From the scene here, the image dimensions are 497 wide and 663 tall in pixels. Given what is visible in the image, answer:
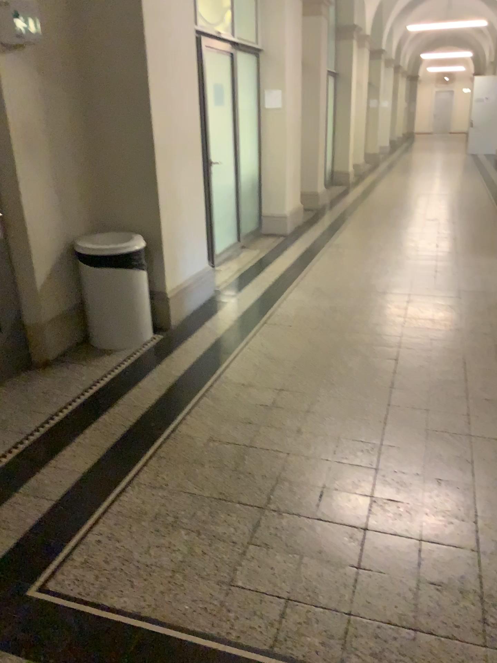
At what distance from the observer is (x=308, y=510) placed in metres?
2.20

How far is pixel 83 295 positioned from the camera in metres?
3.76

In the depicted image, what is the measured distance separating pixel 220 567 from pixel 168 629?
291 millimetres

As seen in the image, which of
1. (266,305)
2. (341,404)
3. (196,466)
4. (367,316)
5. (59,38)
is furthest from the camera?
(266,305)

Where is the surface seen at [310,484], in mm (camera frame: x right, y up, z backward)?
(271, -687, -2361)

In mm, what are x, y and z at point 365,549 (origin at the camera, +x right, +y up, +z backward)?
(428, -818, -2002)

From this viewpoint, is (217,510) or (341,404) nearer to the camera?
(217,510)

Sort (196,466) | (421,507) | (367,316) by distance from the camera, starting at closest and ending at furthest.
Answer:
(421,507), (196,466), (367,316)

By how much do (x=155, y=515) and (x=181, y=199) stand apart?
2641 mm

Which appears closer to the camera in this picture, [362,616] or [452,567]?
[362,616]

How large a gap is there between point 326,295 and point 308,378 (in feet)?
5.16

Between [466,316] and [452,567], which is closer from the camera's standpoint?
[452,567]

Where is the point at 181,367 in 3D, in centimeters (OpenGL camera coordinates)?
(-42, -27, -347)

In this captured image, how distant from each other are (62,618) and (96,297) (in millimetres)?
2279

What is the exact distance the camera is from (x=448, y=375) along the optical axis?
3273mm

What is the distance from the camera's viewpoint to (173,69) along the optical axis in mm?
3893

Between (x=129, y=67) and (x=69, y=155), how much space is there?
0.69m

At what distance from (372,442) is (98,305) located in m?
2.04

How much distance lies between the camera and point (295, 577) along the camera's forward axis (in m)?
1.89

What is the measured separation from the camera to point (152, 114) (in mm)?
3727

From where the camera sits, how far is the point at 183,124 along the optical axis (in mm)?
4090

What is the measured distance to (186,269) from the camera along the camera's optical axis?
4.41 metres

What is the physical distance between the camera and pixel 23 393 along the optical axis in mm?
3209
